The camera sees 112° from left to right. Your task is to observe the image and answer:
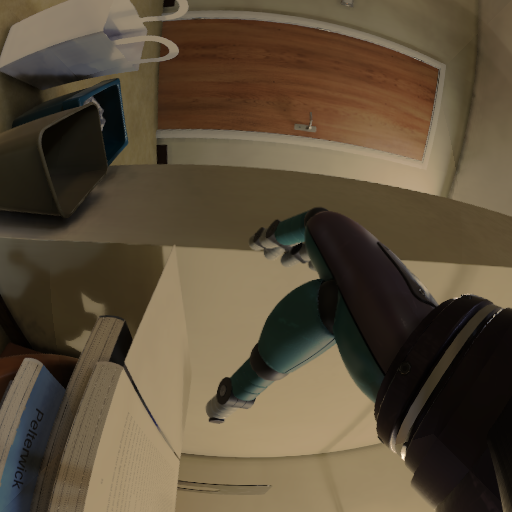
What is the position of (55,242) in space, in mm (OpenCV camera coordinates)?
(-313, -21, 327)

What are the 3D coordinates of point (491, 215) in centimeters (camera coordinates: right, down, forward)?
(91.9, -15.8, 72.7)

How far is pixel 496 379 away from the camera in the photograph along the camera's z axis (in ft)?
0.108

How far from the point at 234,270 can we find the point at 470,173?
2.221m

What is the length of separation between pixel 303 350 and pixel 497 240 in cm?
76.5

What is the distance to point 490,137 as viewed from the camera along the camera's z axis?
126.4 centimetres

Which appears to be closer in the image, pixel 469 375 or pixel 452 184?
pixel 469 375

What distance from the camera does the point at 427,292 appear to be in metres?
0.084

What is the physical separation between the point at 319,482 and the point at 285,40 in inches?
93.84

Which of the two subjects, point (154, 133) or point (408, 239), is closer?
point (408, 239)

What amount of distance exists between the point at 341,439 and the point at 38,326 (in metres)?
1.081

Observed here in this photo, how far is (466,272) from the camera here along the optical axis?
383 mm

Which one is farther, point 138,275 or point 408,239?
point 408,239

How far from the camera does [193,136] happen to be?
5.227ft

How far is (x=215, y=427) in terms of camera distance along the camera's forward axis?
0.686 m

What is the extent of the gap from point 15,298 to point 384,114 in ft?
6.963

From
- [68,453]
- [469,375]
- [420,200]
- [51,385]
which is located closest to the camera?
[469,375]

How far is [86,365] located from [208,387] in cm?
44.1

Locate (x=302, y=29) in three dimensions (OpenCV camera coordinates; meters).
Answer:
(0.296, -1.443, 1.219)

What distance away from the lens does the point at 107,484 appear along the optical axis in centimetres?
9.3

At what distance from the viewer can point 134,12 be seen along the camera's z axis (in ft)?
1.256

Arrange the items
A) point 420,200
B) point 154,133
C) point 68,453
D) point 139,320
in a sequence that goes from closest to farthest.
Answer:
1. point 68,453
2. point 139,320
3. point 420,200
4. point 154,133

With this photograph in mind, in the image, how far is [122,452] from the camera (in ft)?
0.404
